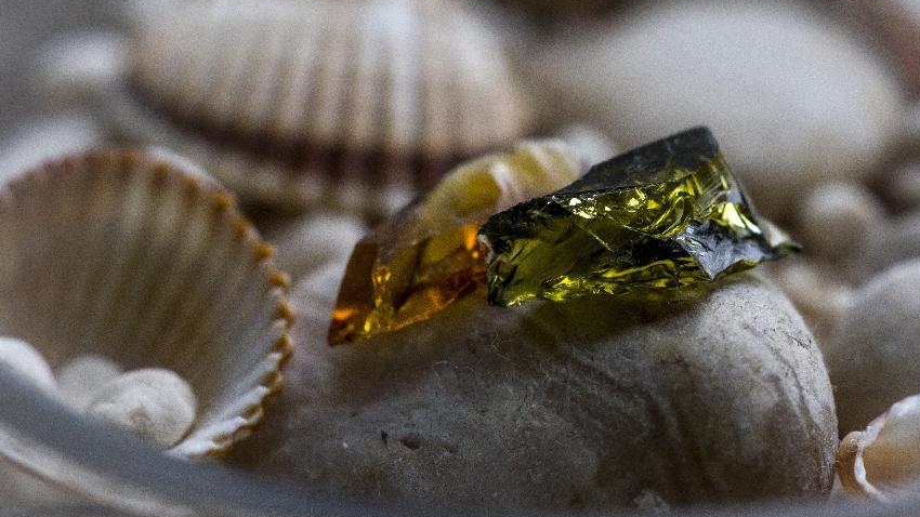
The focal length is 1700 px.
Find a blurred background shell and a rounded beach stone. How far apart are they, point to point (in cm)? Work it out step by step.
Blurred background shell: at (322, 75), depth ≈ 16.8 cm
Rounded beach stone: at (557, 402), depth ≈ 10.8 cm
Difference in the image plane ≈ 3.6 cm
Depth difference = 16.8 - 10.8 = 6.0 cm
Distance = √(difference in the image plane² + depth difference²) = √(3.6² + 6.0²) = 7.0 cm
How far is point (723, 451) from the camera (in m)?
0.106
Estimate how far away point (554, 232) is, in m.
0.110
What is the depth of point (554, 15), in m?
0.210
